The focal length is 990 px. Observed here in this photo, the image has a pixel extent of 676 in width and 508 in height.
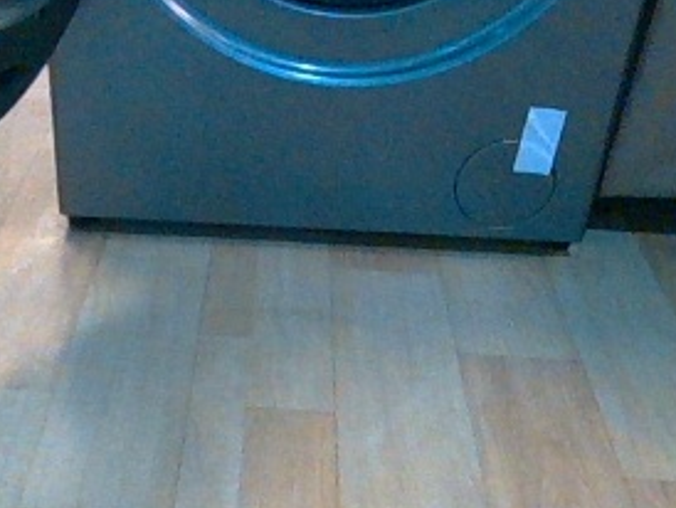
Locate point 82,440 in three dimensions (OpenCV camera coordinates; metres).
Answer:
(-0.231, 0.169, 0.871)

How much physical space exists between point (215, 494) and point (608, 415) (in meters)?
0.40

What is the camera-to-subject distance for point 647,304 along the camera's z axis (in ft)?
3.70

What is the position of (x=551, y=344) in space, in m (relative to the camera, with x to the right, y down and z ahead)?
(0.223, 0.096, 1.056)

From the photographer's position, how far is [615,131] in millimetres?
1087

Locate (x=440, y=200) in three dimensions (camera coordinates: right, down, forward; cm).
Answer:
(11.2, -5.8, 110.8)

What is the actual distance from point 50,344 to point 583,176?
595mm

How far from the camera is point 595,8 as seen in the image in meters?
0.99

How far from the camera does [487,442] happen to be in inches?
36.60

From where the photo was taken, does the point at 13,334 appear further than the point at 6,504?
Yes

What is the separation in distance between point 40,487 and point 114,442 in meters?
0.08

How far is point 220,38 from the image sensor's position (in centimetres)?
99.8

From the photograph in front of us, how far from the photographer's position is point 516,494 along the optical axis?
0.88m

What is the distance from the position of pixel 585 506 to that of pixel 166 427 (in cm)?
38.1

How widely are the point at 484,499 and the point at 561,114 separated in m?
0.42

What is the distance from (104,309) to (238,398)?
7.43 inches

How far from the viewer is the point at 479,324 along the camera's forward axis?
1071 mm

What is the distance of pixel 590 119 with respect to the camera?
1.06 meters

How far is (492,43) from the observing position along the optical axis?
1.01m
